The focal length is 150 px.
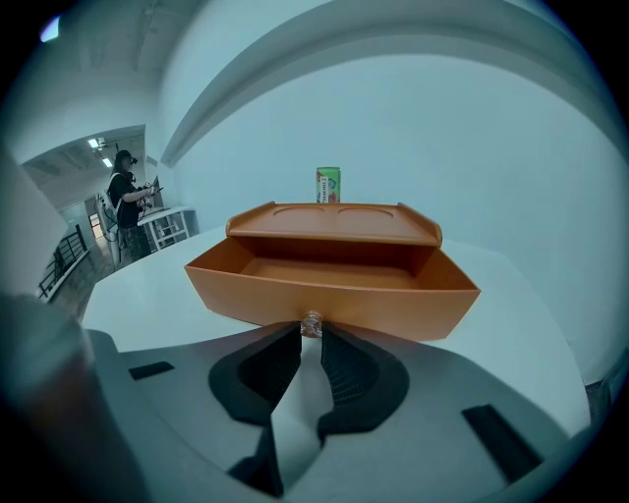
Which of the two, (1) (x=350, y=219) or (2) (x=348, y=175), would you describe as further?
(2) (x=348, y=175)

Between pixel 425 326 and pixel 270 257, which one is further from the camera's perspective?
pixel 270 257

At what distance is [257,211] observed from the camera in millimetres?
220

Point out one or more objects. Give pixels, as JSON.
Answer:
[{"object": "small clear knob", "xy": [312, 324]}]

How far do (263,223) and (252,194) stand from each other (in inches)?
29.40

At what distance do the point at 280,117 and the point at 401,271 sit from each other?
74.3 cm

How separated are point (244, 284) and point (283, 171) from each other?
65.0 cm

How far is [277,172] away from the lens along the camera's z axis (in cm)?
64.7

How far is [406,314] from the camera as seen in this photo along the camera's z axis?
101 millimetres

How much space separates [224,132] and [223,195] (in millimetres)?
449

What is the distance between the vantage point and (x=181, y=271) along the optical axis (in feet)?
0.740

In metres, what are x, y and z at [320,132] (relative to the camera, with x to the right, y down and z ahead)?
(0.026, -0.440, 0.470)

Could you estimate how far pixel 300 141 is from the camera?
52.6 cm

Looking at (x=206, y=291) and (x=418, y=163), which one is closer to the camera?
(x=206, y=291)

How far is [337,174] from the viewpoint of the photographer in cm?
31.1

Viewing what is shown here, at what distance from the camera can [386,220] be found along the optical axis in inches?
6.25

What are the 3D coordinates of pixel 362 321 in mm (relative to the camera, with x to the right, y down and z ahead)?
(38, 58, 109)

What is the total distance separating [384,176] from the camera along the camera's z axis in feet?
1.419
